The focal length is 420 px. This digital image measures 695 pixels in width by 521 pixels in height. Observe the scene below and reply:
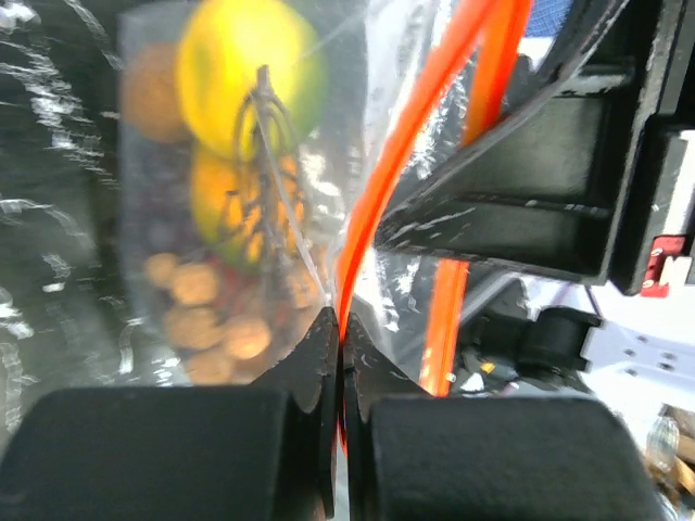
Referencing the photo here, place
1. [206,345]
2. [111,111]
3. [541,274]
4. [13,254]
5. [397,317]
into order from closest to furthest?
[541,274] < [13,254] < [111,111] < [206,345] < [397,317]

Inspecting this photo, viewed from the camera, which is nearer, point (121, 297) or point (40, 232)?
point (40, 232)

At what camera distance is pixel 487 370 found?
1.771 feet

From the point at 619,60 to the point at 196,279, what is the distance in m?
0.30

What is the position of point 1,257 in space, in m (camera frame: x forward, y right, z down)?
(0.266, -0.221, -0.004)

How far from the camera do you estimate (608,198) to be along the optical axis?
12.8 centimetres

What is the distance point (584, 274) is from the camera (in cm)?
13.8

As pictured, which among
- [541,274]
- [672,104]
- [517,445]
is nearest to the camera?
[517,445]

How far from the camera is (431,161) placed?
48.5 centimetres

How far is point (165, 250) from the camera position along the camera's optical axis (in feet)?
1.06

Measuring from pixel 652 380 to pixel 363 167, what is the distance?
0.33 meters

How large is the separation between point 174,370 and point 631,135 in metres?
0.33

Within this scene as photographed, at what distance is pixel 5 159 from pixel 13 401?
0.16m

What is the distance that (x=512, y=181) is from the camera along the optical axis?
14.1 cm

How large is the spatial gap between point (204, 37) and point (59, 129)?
0.13 m

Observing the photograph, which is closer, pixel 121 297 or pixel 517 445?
pixel 517 445

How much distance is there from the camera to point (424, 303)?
0.50 m

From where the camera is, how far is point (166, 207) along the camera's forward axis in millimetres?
323

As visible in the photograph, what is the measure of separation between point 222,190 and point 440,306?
0.24 m

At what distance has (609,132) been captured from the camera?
125mm

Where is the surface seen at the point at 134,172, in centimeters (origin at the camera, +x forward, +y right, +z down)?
(30.8, -15.8, -6.8)

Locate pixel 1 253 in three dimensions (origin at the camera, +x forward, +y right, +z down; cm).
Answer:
(26.6, -22.1, -0.7)
